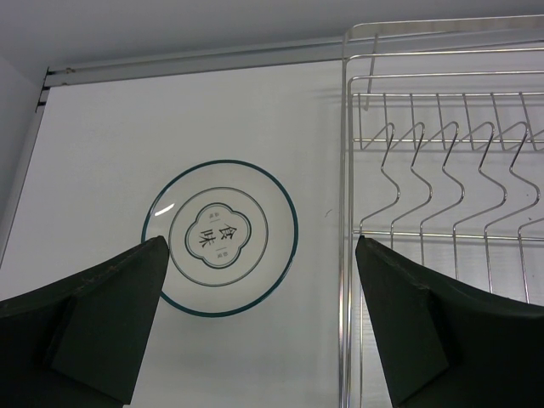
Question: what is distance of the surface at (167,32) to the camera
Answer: 19.4 in

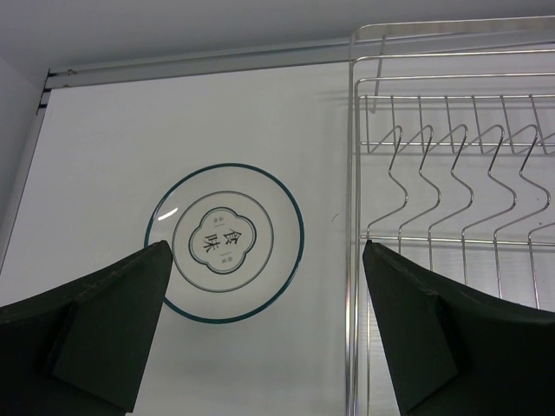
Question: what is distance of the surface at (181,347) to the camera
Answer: 14.0 in

